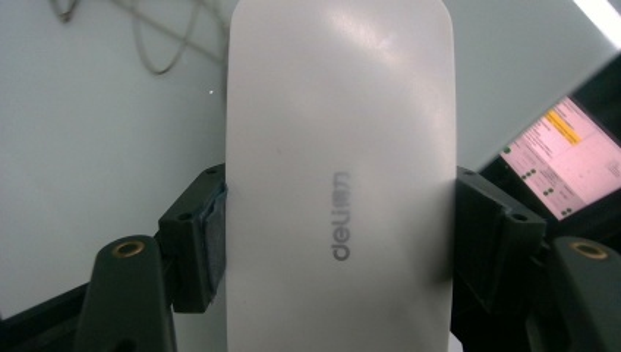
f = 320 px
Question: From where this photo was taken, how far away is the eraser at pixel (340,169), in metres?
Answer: 0.088 metres

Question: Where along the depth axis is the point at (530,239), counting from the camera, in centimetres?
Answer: 6.9 centimetres

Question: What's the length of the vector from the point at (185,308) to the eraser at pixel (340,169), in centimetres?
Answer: 5.2 centimetres

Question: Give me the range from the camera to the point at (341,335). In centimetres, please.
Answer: 8.6 centimetres

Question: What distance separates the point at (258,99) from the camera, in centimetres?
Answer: 8.9 centimetres

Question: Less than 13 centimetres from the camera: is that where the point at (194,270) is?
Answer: Yes

